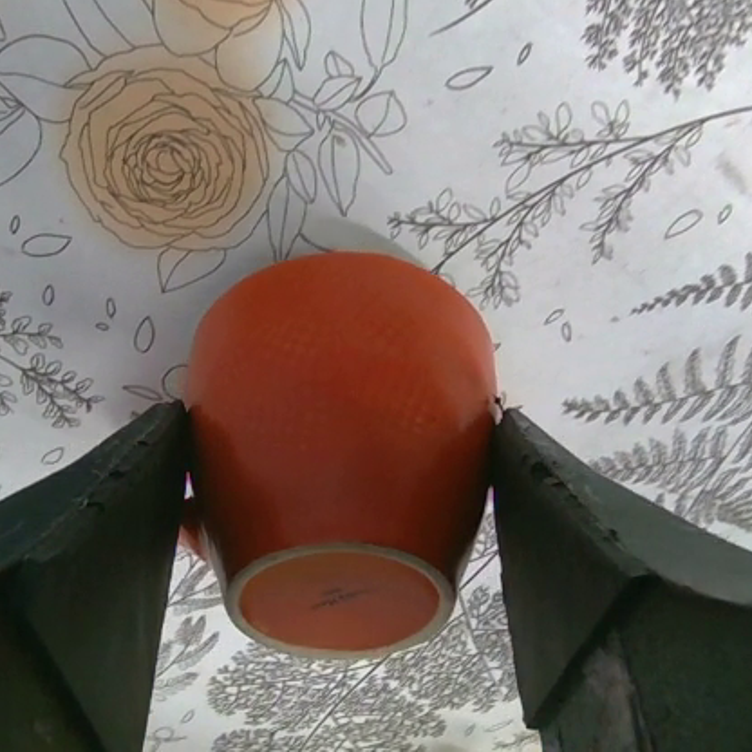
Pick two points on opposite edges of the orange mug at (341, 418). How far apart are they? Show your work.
Actual span ≈ 7.2 cm
Endpoints: (341, 252), (341, 655)
Apparent span = 655 - 252 = 403 px
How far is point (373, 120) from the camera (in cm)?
15.0
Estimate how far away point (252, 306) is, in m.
0.142
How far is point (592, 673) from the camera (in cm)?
8.1
